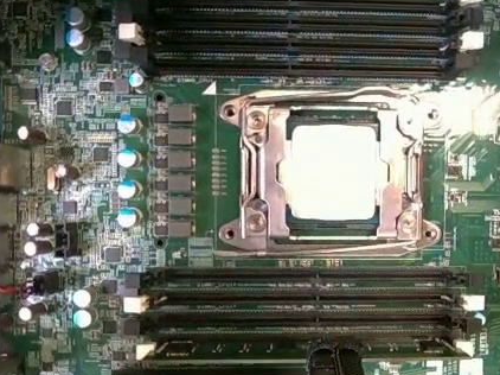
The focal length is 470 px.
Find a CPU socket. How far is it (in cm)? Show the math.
Position in the image: (331, 159)
Endpoints: (241, 171), (422, 171)
Apparent span = 422 − 241 = 181 px
Physical span ≈ 8.3 cm
Distance from the camera = focal length × physical span / apparent span = 470 × 8.3 / 181 = 21.6 cm
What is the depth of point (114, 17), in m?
0.210
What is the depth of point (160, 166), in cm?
21.2
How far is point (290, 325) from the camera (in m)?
0.216
